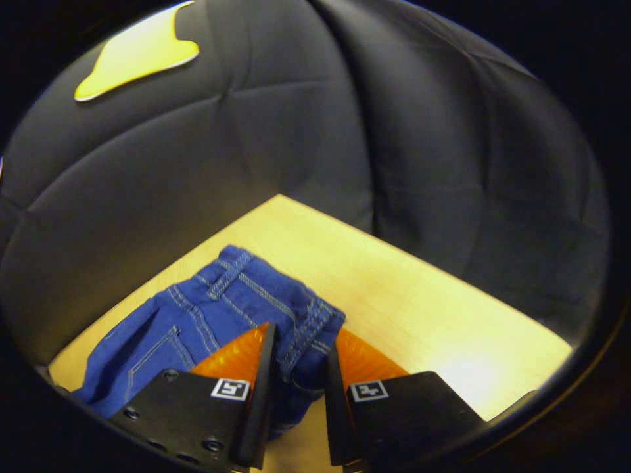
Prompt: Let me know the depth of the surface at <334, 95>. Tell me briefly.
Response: Estimated at 32.0 cm.

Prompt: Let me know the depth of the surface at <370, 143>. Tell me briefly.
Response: Estimated at 41.6 cm.

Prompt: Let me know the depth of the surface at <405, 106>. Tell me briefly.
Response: Estimated at 31.0 cm.

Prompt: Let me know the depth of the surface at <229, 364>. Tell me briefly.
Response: Estimated at 7.5 cm.

